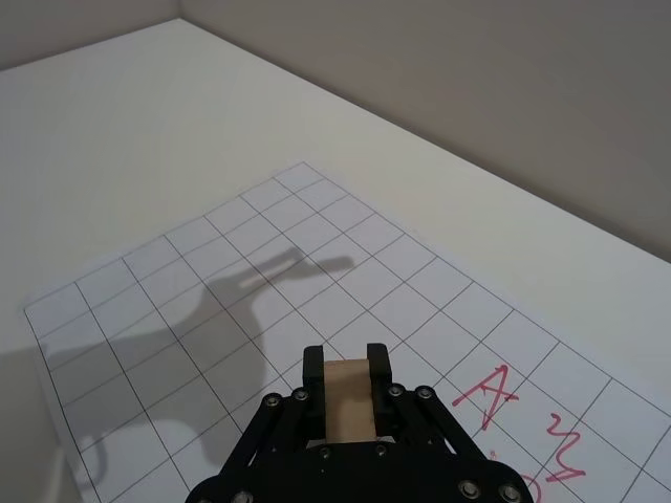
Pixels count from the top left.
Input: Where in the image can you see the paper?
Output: (211, 294)
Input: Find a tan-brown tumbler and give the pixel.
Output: Not in the image.
